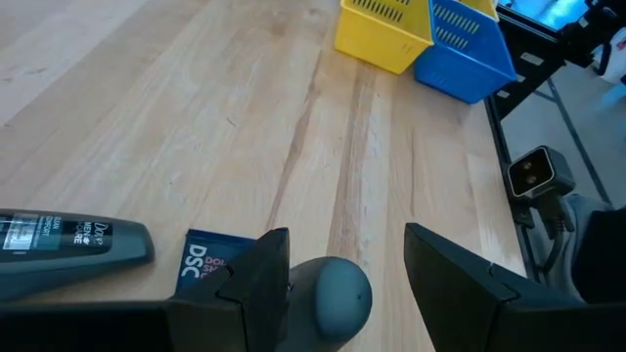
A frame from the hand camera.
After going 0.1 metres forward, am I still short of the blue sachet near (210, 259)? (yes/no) no
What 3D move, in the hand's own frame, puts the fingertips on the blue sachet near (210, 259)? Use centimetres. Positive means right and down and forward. [-7.6, 6.0, 7.3]
